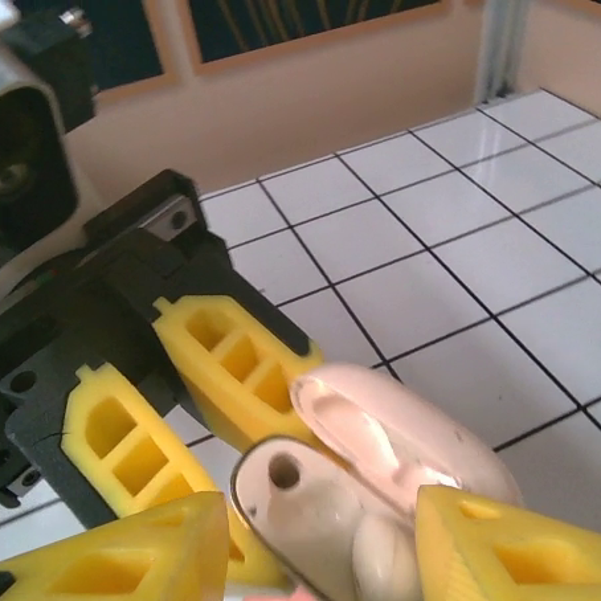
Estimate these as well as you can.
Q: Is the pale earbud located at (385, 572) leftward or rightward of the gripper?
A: right
